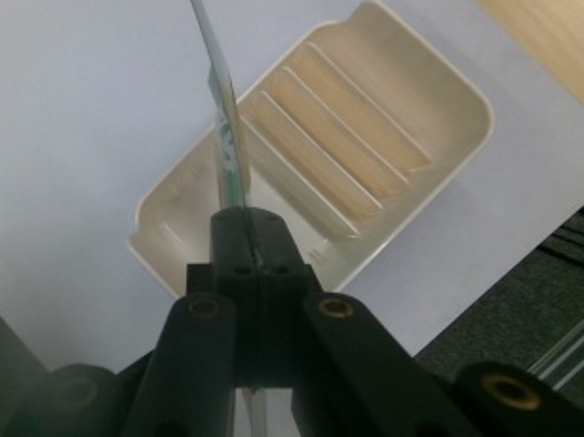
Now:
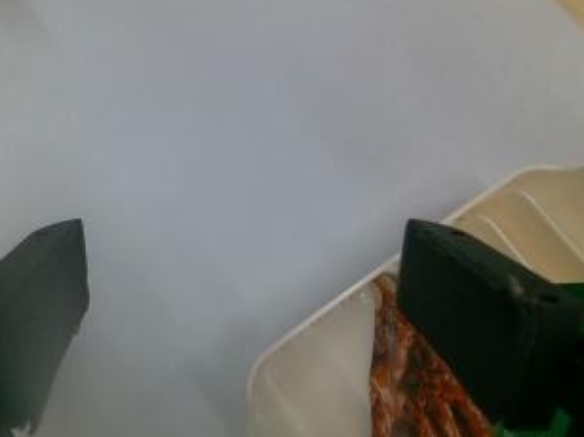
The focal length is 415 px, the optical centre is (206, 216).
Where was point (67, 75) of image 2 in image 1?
out of view
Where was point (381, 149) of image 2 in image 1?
[227, 34]
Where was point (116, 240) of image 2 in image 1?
[35, 143]
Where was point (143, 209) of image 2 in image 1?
[51, 116]
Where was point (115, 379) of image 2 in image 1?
[54, 247]
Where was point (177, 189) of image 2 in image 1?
[75, 94]
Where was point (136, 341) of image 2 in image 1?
[64, 216]
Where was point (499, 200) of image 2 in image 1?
[299, 53]
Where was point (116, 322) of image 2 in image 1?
[47, 205]
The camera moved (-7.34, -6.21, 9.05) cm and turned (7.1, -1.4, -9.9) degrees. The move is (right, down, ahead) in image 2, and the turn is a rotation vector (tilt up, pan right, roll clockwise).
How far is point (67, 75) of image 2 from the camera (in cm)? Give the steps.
In image 1: out of view, so can't triangulate
Estimated depth ≈ 32.4 cm
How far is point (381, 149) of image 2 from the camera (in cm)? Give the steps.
In image 1: (227, 34)
Lens distortion: small
Corrected for the turn = (227, 34) rotated by (-7.1, 1.4, 9.9) degrees = (261, 99)
Shift in x = 261 − 381 = -120 px
Pixels from centre = 261 − 206 = 55 px
Depth = (focal length × move right − pixels from centre × move ahead) / shift = (415 × (-7.34) − 55 × 9.05) / (-120) = (-3046.1 − 497.75) / (-120) = -3543.85 / (-120) = 29.5 cm
